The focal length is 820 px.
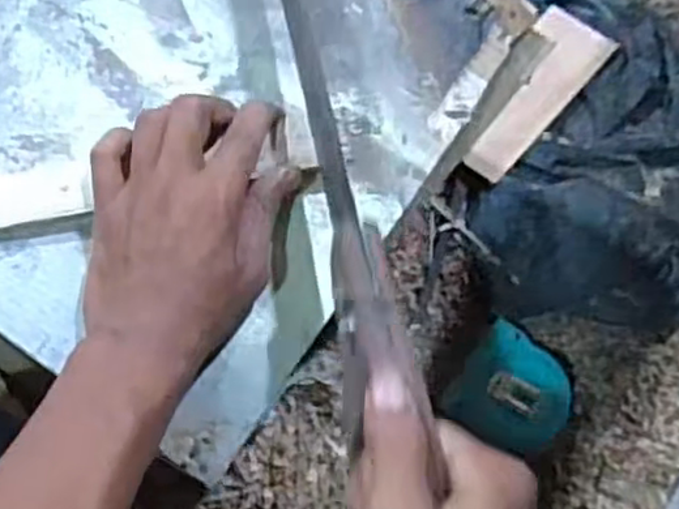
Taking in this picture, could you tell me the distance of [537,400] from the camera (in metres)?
0.617

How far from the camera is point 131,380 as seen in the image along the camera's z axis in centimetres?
34.3

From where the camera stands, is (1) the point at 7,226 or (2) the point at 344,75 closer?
(1) the point at 7,226

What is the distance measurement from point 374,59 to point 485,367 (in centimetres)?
25.6

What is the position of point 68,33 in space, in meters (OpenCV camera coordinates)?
(-0.147, -0.121, 0.434)

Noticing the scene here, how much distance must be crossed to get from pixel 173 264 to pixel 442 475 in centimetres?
14.4

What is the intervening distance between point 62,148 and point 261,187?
0.361 ft

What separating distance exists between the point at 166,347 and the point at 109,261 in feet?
0.192

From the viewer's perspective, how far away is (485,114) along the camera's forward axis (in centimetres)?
50.0

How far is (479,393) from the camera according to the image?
617mm

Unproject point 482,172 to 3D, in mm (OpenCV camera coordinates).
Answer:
(94, -57, 646)

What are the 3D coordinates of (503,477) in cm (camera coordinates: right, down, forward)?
(5.9, 8.7, 34.1)

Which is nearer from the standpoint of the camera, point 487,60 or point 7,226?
point 7,226

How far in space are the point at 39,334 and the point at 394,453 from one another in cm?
19.5

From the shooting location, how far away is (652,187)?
66.3 cm

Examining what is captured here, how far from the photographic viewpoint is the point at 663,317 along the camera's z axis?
0.662 metres

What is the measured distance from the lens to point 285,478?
577 mm

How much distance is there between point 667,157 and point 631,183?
0.105ft

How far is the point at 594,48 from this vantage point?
65.9 centimetres

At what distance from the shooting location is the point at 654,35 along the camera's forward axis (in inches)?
26.62
